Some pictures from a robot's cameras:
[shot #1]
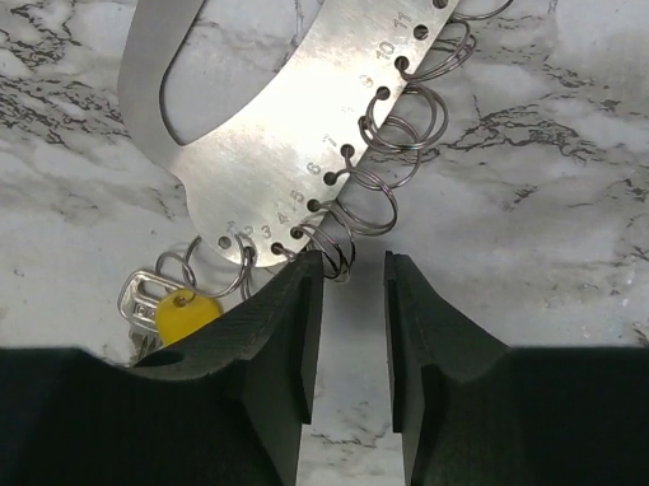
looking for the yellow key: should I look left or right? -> left
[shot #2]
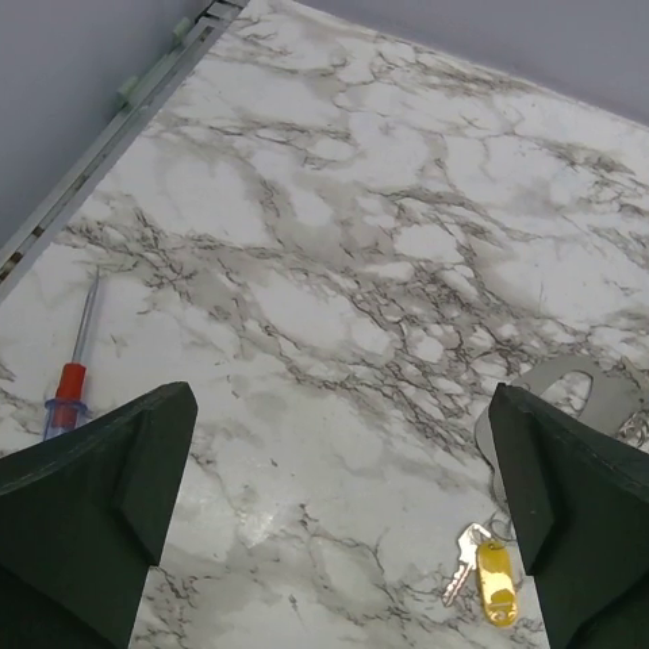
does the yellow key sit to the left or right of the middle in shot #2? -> right
